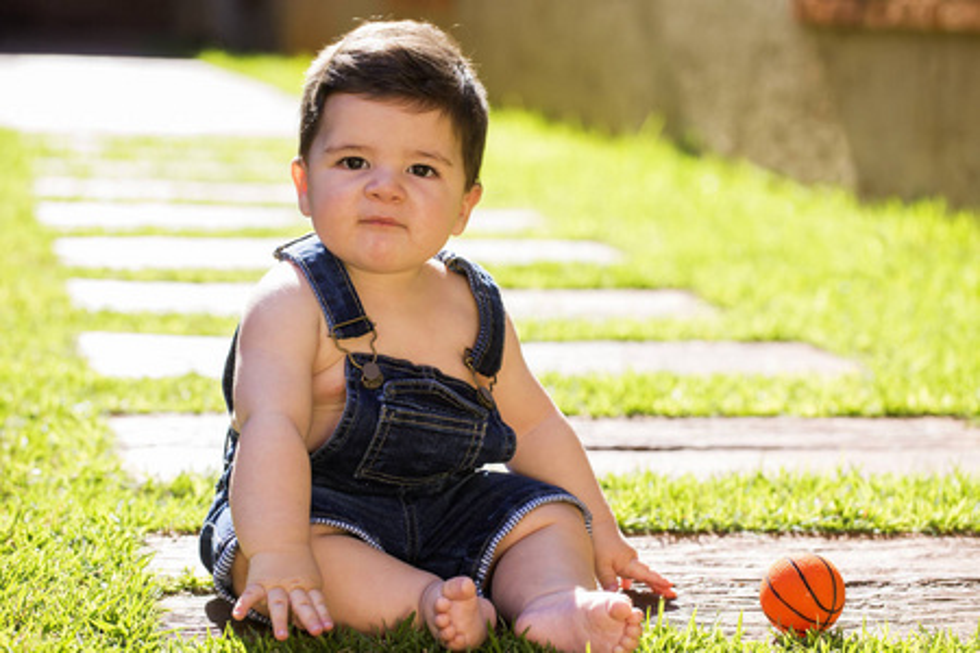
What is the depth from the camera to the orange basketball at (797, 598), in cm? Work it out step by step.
Edge pixels: (759, 593), (845, 593)
Physical span across the line of sight ~ 11.5 cm
Span in the image = 845 - 759 = 86 px
Focal length ~ 2440 px
Distance = focal length * physical span / span in the image = 2440 * 11.5 / 86 = 326.3 cm
